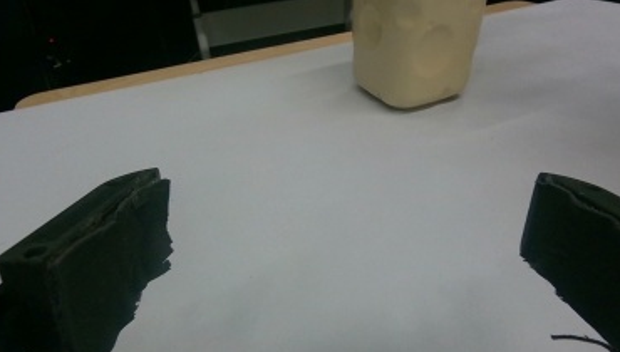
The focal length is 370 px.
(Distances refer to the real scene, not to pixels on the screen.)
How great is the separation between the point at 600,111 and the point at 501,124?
0.284 ft

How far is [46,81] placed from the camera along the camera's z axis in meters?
1.189

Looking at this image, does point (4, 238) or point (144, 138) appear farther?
point (144, 138)

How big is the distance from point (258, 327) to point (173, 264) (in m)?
0.061

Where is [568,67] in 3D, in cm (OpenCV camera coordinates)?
(25.8, -10.8, 35.8)

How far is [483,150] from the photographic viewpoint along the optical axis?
25.5cm

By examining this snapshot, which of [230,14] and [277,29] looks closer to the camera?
[230,14]

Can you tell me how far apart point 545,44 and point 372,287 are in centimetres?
39.9

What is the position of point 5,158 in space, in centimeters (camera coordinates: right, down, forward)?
(-23.6, -1.4, 28.0)

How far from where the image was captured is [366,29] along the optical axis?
0.293 metres

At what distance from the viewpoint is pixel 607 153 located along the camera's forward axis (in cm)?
24.5

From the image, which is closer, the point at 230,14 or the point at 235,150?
the point at 235,150

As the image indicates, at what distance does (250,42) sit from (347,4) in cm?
51.9

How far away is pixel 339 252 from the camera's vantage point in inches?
7.45

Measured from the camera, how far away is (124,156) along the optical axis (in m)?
0.272

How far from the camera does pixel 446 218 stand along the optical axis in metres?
0.204

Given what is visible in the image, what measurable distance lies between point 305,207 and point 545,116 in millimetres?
213

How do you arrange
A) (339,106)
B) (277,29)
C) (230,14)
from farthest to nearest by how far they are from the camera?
1. (277,29)
2. (230,14)
3. (339,106)

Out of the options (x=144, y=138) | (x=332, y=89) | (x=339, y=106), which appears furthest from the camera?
(x=332, y=89)

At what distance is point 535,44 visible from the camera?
0.416 meters

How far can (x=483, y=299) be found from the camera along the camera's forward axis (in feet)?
0.537

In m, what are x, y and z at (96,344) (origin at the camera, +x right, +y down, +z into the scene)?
(-0.037, 0.029, 0.063)

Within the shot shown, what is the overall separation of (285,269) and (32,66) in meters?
1.369
